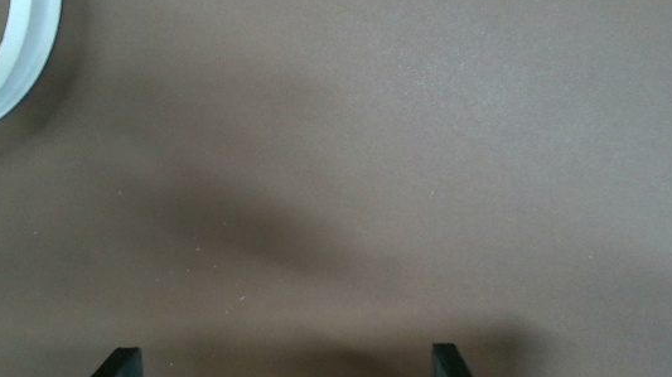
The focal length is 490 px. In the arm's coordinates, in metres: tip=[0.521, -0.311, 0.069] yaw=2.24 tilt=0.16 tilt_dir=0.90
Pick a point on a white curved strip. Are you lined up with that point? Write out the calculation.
White curved strip: at (29, 34)
Spot straight below the gripper: (293, 262)
Error right in the picture: about -0.100 m
Error up in the picture: about 0.109 m
Picture right, in the arm's axes = (cos(yaw), sin(yaw)) = (cos(2.24), sin(2.24)) = (-0.620, 0.784)
Picture up, in the arm's axes = (-sin(yaw), cos(yaw)) = (-0.784, -0.620)
Move = error right * picture right + error up * picture up = -0.100 * (-0.620, 0.784) + 0.109 * (-0.784, -0.620) = (-0.023, -0.146) m
New position = tip + move = (0.521, -0.311) + (-0.023, -0.146) = (0.498, -0.457) m
Distance to move = sqrt((-0.023)^2 + (-0.146)^2) = 0.148 m
Lined up (within 0.02 m)? 0.148 >= 0.02, so no
